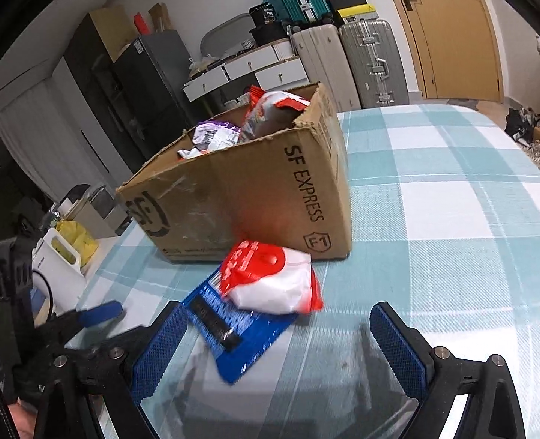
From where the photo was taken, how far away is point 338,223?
0.504ft

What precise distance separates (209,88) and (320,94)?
194.8 cm

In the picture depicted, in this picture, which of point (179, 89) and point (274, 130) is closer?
point (274, 130)

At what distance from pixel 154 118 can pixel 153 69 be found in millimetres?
567

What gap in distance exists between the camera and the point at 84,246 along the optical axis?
2.420ft

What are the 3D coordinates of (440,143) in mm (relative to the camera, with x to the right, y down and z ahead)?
(236, -114, 244)

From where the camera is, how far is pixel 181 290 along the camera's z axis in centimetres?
22.9

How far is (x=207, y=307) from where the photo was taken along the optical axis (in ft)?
0.521

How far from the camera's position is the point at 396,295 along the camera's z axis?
5.38 inches

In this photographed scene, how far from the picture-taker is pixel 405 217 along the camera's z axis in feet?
0.598

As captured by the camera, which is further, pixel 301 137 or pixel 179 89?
pixel 179 89

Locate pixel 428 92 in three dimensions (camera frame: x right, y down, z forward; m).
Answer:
(1.480, -1.273, 1.562)

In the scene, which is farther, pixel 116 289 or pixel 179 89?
pixel 179 89

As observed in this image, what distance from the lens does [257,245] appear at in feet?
0.543

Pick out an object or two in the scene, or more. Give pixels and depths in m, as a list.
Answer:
- cardboard box (252, 192): 0.153 m
- flat blue packet (237, 331): 0.141 m
- crinkly red-and-white bag (272, 278): 0.138 m

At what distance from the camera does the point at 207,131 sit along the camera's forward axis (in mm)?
288

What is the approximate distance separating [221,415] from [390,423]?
11.2 centimetres

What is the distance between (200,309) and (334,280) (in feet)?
0.348
